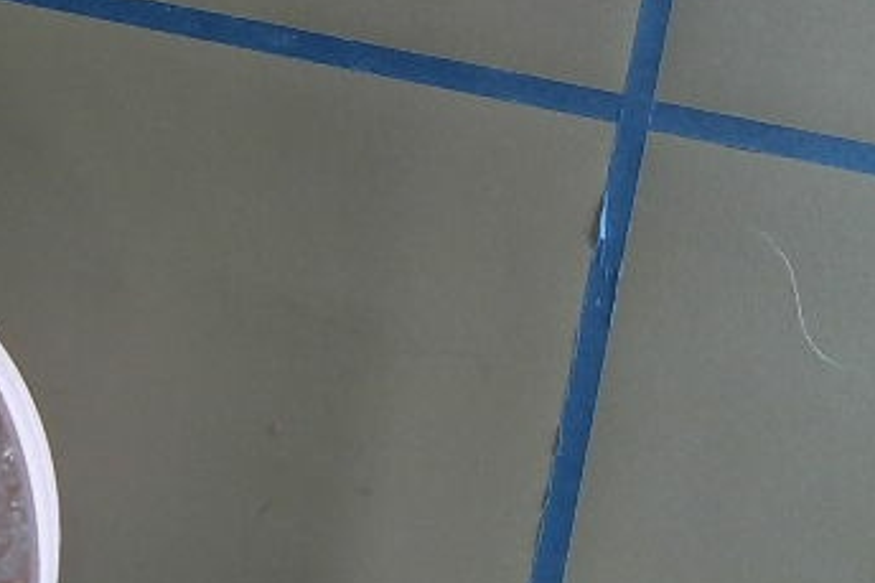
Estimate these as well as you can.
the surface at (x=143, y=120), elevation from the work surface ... 0 millimeters
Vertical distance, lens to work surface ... 391 millimeters
